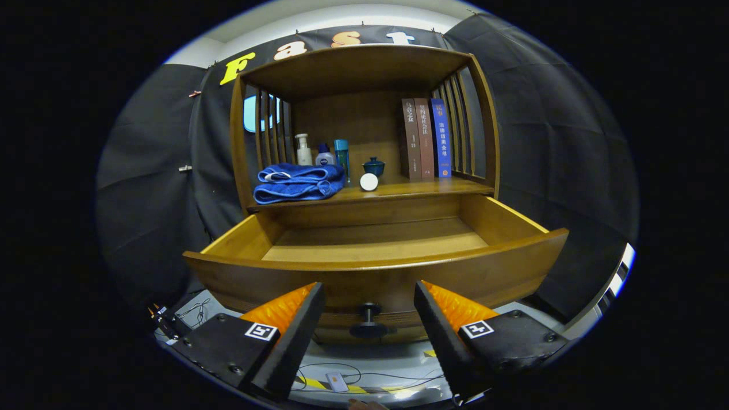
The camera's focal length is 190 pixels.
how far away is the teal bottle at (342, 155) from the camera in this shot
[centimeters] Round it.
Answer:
I'd say 54 cm.
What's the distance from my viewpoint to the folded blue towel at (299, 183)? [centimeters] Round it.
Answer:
About 36 cm from the camera.
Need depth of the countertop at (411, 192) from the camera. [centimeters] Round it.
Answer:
Somewhere near 35 cm.
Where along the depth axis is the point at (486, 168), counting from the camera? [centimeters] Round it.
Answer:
Around 34 cm.
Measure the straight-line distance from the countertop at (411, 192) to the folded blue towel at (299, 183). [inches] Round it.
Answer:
Looks like 9 in.
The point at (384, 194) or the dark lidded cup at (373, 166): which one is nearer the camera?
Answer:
The point at (384, 194) sits closer.
